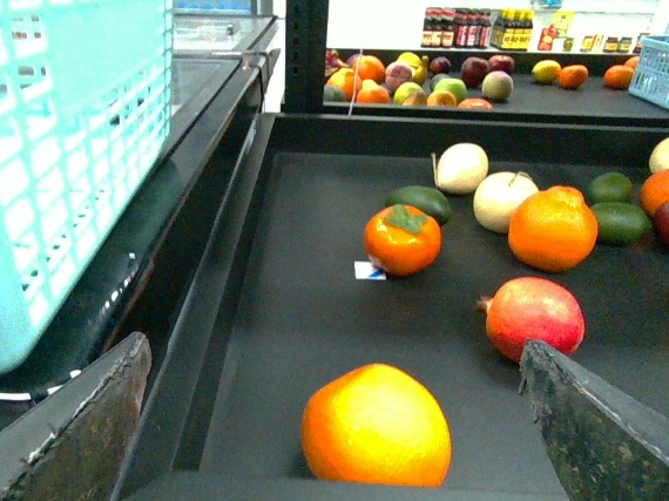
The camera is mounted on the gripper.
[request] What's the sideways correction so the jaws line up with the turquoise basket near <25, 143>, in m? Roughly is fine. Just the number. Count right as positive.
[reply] -0.11
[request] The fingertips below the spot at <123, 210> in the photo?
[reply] yes
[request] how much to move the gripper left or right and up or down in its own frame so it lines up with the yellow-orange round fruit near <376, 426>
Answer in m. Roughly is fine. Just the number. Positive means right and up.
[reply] [0.04, -0.16]
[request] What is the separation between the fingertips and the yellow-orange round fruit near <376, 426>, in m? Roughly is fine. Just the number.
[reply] 0.21
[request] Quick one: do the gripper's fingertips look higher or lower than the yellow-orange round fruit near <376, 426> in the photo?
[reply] higher
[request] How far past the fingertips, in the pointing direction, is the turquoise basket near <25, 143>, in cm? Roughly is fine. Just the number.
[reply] 10
